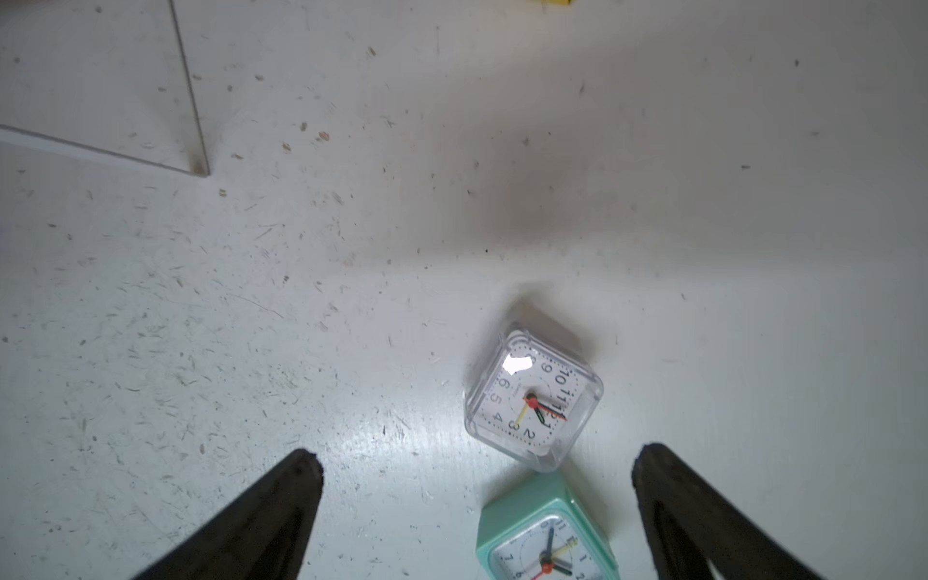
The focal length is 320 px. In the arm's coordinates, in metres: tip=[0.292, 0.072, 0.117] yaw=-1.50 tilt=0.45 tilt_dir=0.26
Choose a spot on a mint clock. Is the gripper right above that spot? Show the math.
Mint clock: pixel (547, 533)
Going straight down, the gripper lands at: (487, 379)
Error right in the image ≈ 0.035 m
Error up in the image ≈ -0.086 m
Image right, in the arm's axes = (cos(yaw), sin(yaw)) = (cos(-1.50), sin(-1.50)) = (0.071, -0.997)
Image up, in the arm's axes = (-sin(yaw), cos(yaw)) = (0.997, 0.071)
Move = error right * image right + error up * image up = 0.035 * (0.071, -0.997) + (-0.086) * (0.997, 0.071) = (-0.083, -0.041) m
New position = tip + move = (0.292, 0.072) + (-0.083, -0.041) = (0.209, 0.031) m
Distance to move = sqrt((-0.083)^2 + (-0.041)^2) = 0.093 m
Lined up (within 0.02 m)? 0.093 >= 0.02, so no
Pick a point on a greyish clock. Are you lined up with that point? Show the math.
Greyish clock: pixel (534, 396)
Going straight down, the gripper lands at: (487, 379)
Error right in the image ≈ 0.026 m
Error up in the image ≈ -0.009 m
Image right, in the arm's axes = (cos(yaw), sin(yaw)) = (cos(-1.50), sin(-1.50)) = (0.071, -0.997)
Image up, in the arm's axes = (-sin(yaw), cos(yaw)) = (0.997, 0.071)
Move = error right * image right + error up * image up = 0.026 * (0.071, -0.997) + (-0.009) * (0.997, 0.071) = (-0.007, -0.027) m
New position = tip + move = (0.292, 0.072) + (-0.007, -0.027) = (0.285, 0.045) m
Distance to move = sqrt((-0.007)^2 + (-0.027)^2) = 0.028 m
Lined up (within 0.02 m)? 0.028 >= 0.02, so no
